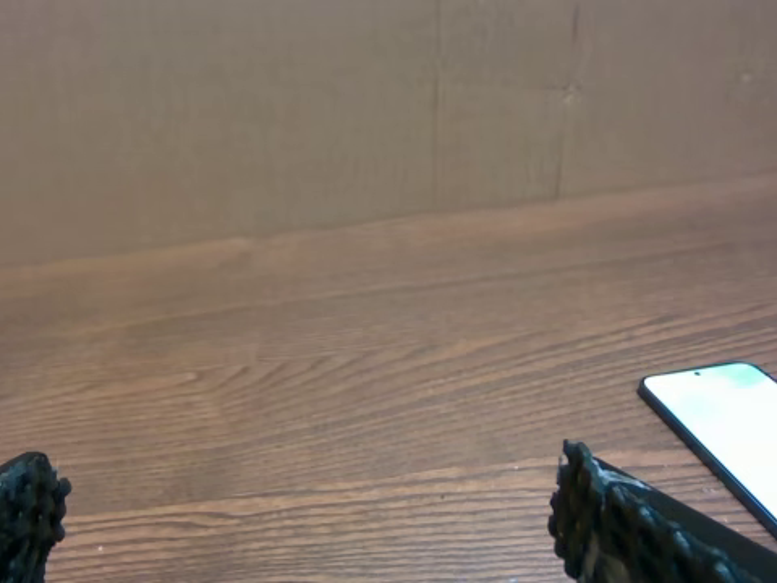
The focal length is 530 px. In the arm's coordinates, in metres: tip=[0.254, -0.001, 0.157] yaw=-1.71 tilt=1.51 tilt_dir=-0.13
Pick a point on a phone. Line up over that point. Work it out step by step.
Phone: pixel (755, 431)
Where the gripper would land: below the image
Gap right in the image ≈ 0.237 m
Gap up in the image ≈ 0.150 m
Image right, in the arm's axes = (cos(yaw), sin(yaw)) = (cos(-1.71), sin(-1.71)) = (-0.139, -0.990)
Image up, in the arm's axes = (-sin(yaw), cos(yaw)) = (0.990, -0.139)
Move = gap right × image right + gap up × image up = 0.237 × (-0.139, -0.990) + 0.150 × (0.990, -0.139) = (0.116, -0.255) m
New position = tip + move = (0.254, -0.001) + (0.116, -0.255) = (0.370, -0.256) m
Distance to move = √(0.116² + (-0.255)²) = 0.280 m
Already lined up (within 0.02 m)? 0.280 ≥ 0.02, so no
